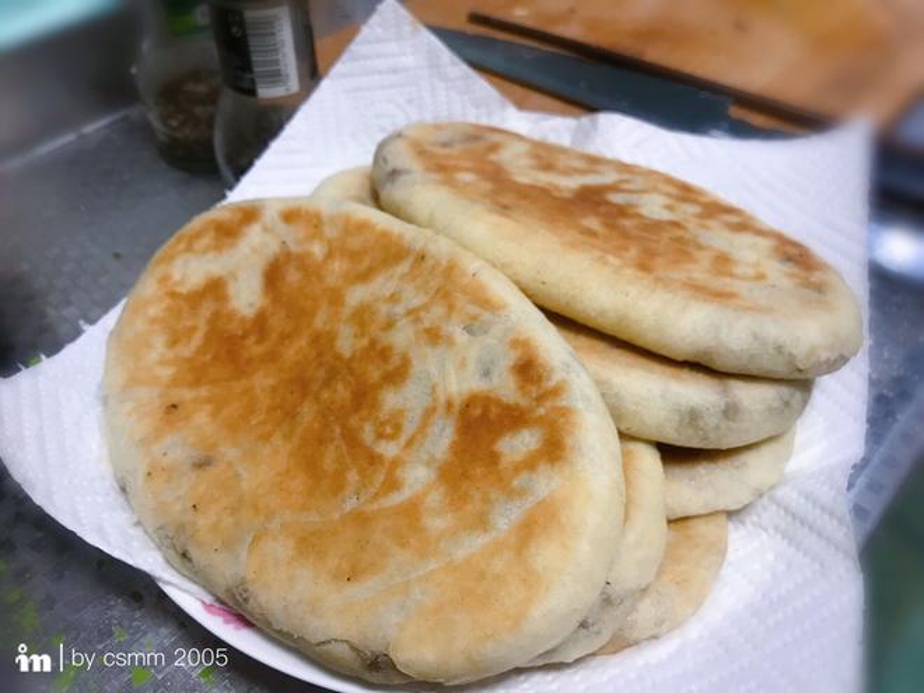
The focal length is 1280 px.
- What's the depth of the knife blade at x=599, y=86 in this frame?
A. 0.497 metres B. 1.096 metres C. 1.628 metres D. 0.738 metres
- A
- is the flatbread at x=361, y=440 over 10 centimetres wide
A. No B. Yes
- B
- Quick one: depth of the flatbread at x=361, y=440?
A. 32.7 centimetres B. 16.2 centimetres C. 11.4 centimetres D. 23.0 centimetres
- A
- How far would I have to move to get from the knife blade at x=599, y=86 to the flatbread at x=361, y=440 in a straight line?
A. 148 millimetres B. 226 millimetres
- B
